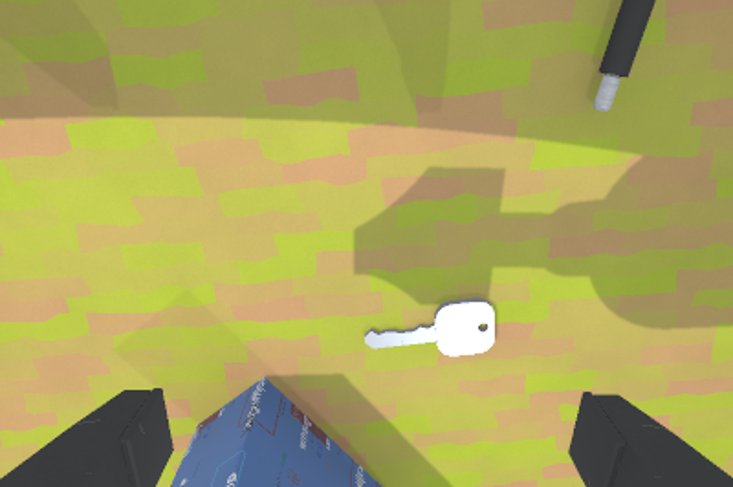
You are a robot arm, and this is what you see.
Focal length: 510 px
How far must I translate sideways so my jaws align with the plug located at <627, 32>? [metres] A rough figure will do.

Right 0.08 metres

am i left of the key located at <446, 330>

Yes

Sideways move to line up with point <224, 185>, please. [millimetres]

Left 52 millimetres

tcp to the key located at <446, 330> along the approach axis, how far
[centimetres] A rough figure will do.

About 9 centimetres

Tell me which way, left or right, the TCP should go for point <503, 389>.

Right

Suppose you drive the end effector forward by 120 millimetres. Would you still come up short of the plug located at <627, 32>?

No

